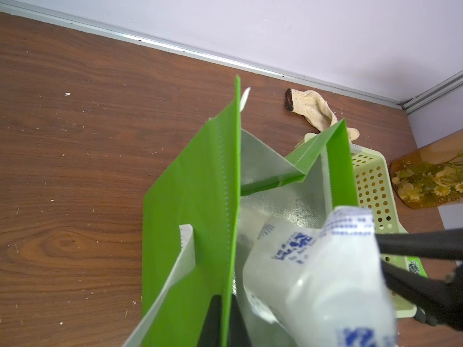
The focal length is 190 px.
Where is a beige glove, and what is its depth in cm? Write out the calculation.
Location: (307, 104)
Edges: (304, 117), (319, 95)
Apparent size = √((319 − 304)² + (117 − 95)²) = 27 px
Real size ≈ 6.8 cm
Depth = focal length × real size ÷ apparent size = 190 × 6.8 ÷ 27 = 47.9 cm
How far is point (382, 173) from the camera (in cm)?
41.5
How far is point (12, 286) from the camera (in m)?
0.25
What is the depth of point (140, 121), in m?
0.37
